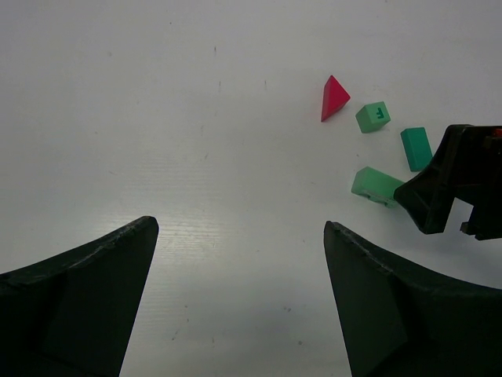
To put the dark green rectangular block at pixel (416, 141) dead centre, is aiming the camera a bit more to the left the correct fix?
No
If only the right half of the picture were kept, would the dark green rectangular block at pixel (416, 141) be cropped out?
No
